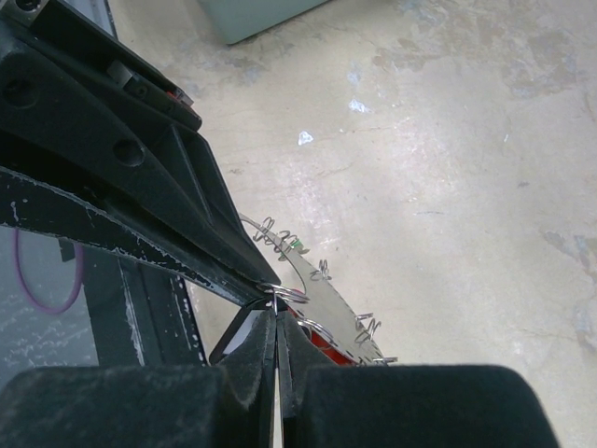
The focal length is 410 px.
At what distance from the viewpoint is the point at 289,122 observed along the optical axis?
0.47m

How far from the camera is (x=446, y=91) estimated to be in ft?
1.50

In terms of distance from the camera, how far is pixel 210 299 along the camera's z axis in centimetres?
43.1

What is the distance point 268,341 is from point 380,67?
440 mm

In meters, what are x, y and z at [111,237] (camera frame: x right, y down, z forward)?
(-0.063, 0.005, 0.134)

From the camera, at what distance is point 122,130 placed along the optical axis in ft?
0.39

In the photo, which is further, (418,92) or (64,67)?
(418,92)

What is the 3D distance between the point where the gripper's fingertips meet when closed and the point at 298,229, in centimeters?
29.2

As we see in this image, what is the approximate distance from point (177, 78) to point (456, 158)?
0.34m

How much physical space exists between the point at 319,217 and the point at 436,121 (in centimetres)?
16.6

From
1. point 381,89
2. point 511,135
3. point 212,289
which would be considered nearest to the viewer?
point 212,289

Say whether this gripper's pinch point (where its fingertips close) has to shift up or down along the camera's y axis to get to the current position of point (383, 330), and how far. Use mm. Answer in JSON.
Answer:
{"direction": "down", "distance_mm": 78}

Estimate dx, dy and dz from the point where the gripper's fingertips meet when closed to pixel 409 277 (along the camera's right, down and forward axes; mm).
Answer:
(119, 26, 267)

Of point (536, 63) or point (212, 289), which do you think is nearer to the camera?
point (212, 289)

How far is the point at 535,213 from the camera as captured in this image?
1.363 feet

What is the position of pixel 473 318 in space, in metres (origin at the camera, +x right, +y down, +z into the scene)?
(0.170, 0.092, 0.398)

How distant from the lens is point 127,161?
0.12 metres

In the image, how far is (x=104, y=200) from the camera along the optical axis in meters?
0.13

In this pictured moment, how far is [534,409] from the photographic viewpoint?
0.03 metres

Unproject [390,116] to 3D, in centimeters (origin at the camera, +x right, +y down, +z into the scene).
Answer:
(10.2, -12.0, 45.8)

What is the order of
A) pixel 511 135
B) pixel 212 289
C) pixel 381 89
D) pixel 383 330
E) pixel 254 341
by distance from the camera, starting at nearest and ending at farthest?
pixel 254 341 < pixel 212 289 < pixel 383 330 < pixel 511 135 < pixel 381 89

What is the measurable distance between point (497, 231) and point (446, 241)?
51mm

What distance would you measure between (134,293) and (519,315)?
39.4 cm

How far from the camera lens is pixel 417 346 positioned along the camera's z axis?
39.8 cm

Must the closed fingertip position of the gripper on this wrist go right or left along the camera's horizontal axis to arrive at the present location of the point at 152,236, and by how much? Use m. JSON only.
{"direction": "left", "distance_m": 0.043}

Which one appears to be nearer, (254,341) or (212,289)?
(254,341)

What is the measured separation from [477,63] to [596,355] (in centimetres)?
32.0
